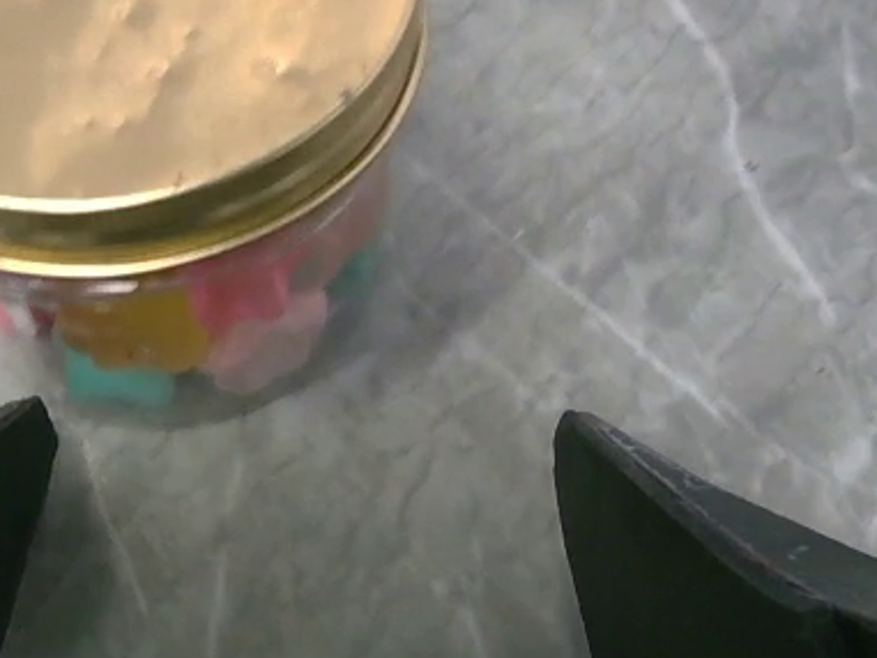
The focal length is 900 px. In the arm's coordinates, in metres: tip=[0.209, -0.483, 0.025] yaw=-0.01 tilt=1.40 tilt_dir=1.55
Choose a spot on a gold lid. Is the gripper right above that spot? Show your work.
Gold lid: at (97, 8)
Where the gripper would land: (294, 448)
Gap right in the picture ≈ -0.028 m
Gap up in the picture ≈ 0.030 m
Picture right, in the arm's axes = (cos(yaw), sin(yaw)) = (cos(-0.01), sin(-0.01)) = (1.000, -0.010)
Picture up, in the arm's axes = (-sin(yaw), cos(yaw)) = (0.010, 1.000)
Move = gap right · picture right + gap up · picture up = -0.028 · (1.000, -0.010) + 0.030 · (0.010, 1.000) = (-0.028, 0.030) m
Goal = tip + move = (0.209, -0.483) + (-0.028, 0.030) = (0.181, -0.453) m
Length of the move = √((-0.028)² + 0.030²) = 0.041 m
Lined up (within 0.02 m)? 0.041 ≥ 0.02, so no
